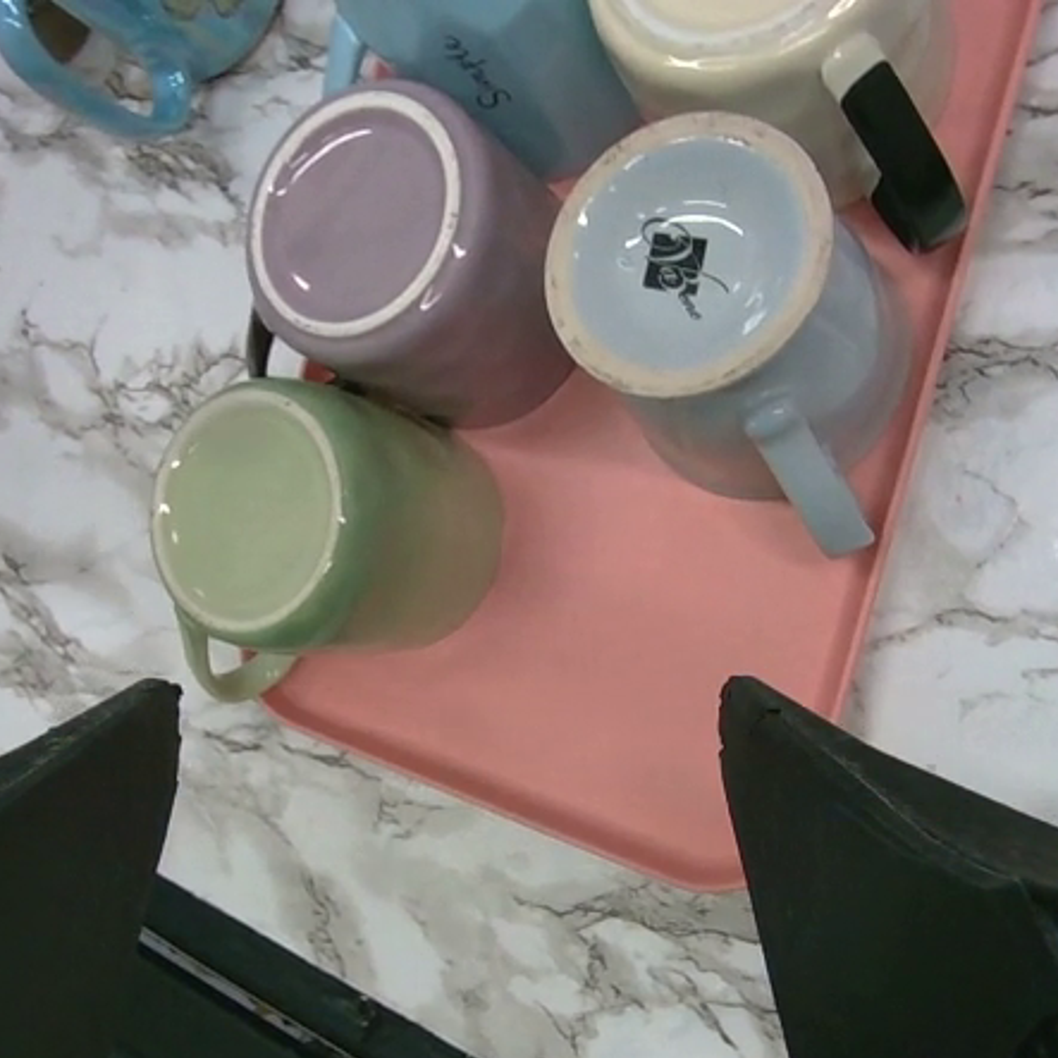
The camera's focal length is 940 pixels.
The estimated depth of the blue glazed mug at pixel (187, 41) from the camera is 37.4cm.
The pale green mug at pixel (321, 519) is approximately 11.3cm in width.
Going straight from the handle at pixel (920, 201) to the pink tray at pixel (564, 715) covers 18.5cm.
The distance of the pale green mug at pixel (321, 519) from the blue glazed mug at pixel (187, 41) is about 24.1cm.
